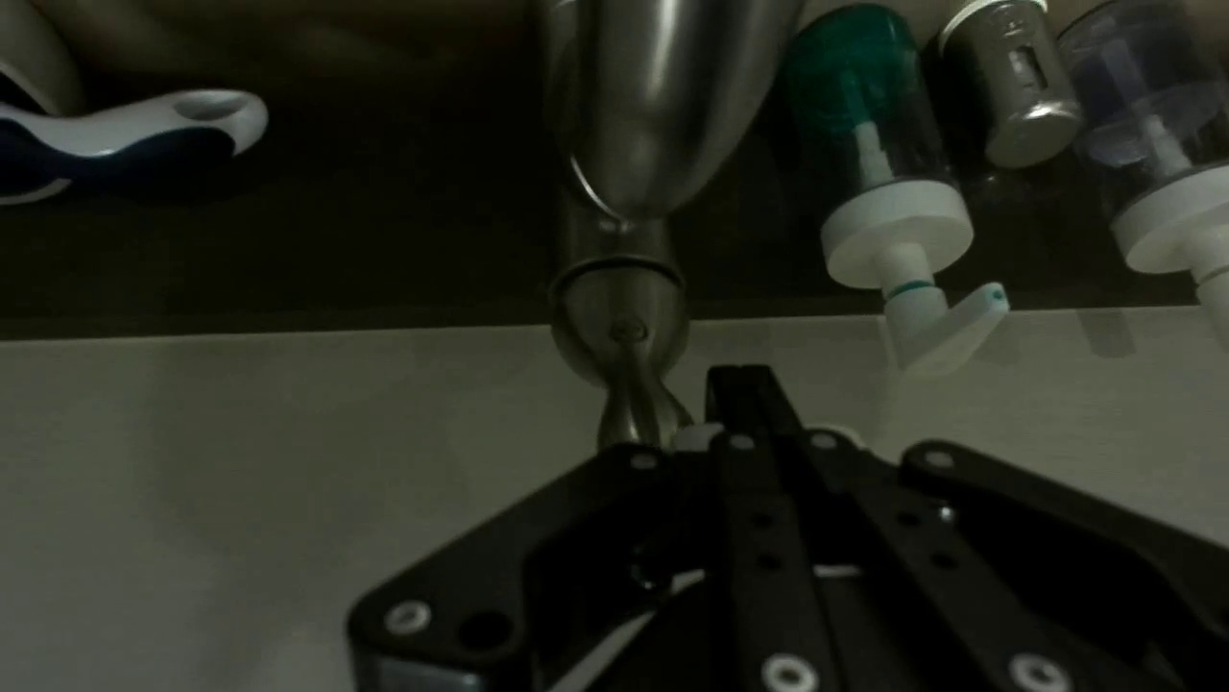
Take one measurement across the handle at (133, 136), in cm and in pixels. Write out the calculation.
True span ≈ 3.1 cm
Opposite edges: (131, 103), (136, 177)
Span in the image = √((136 − 131)² + (177 − 103)²) = 74 px
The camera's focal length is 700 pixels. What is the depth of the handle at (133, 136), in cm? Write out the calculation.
Distance from the camera = focal length × true span ÷ span in the image = 700 × 3.1 ÷ 74 = 29.3 cm
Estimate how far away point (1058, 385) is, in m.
0.369
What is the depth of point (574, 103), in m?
0.250
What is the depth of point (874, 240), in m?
0.289
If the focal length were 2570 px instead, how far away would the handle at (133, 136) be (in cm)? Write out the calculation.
Distance from the camera = focal length × true span ÷ span in the image = 2570 × 3.1 ÷ 74 = 107.7 cm
